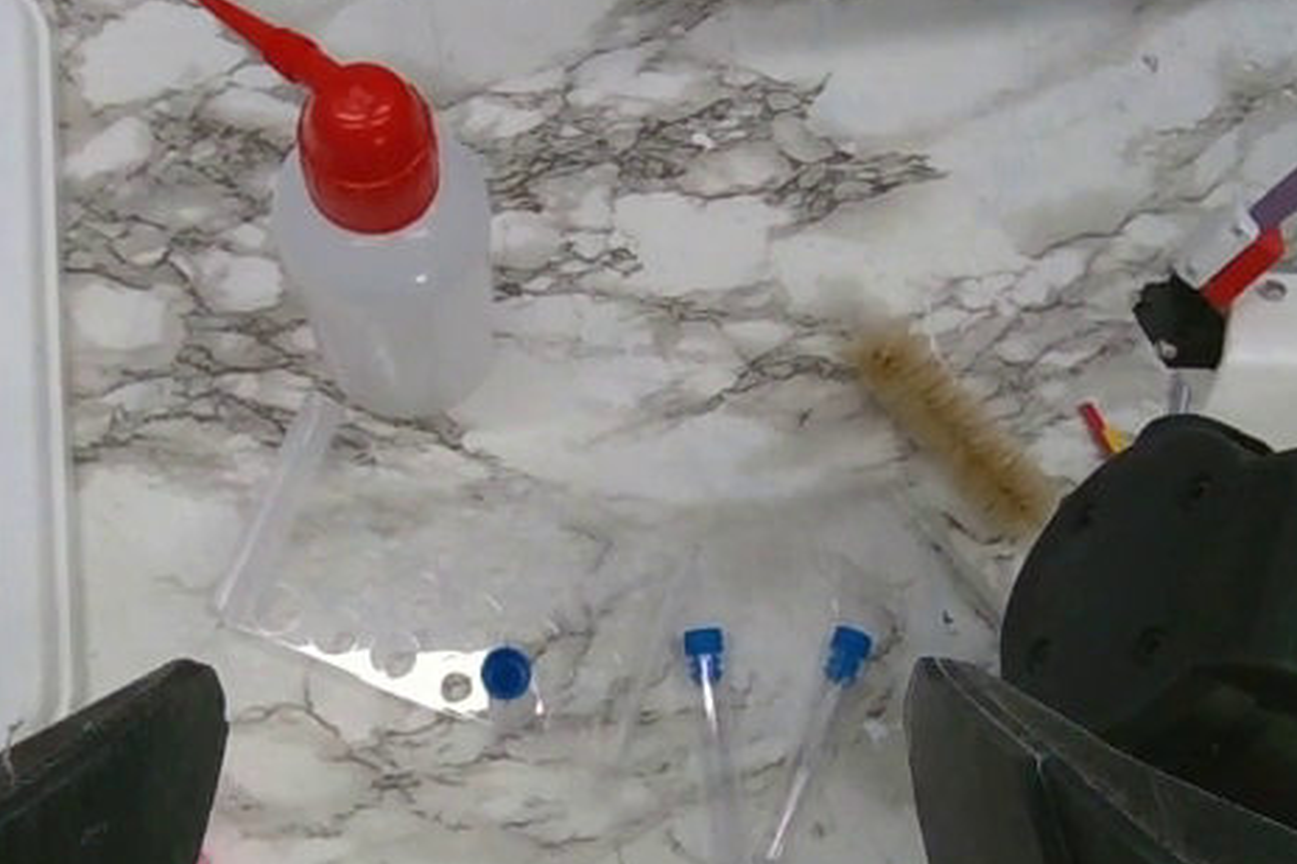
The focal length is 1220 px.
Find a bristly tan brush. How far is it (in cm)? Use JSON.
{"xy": [935, 409], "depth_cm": 41.0}
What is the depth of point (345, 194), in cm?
29.0
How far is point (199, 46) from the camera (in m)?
0.438
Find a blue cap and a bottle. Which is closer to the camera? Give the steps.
Blue cap: pixel (507, 672), depth ~ 39.4 cm
Bottle: pixel (384, 219), depth ~ 30.1 cm
Comparison: 30.1 < 39.4
Answer: bottle
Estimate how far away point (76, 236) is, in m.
0.417
